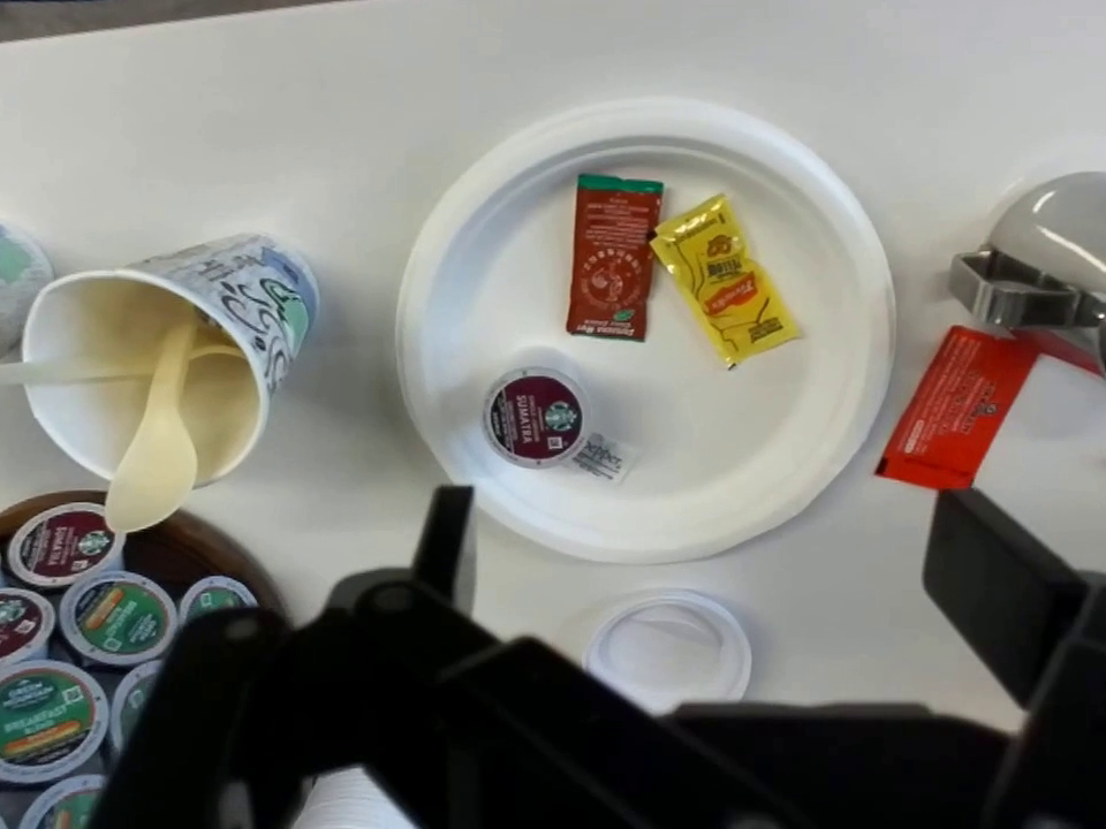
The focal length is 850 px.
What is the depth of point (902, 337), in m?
0.392
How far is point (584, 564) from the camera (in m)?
0.458
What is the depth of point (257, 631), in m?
0.106
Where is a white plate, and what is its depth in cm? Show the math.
Pixel: (745, 435)
Edge pixels: (398, 330), (893, 330)
Size in the image = 893 − 398 = 495 px
True size ≈ 22.2 cm
Distance from the camera = focal length × true size / size in the image = 850 × 22.2 / 495 = 38.1 cm
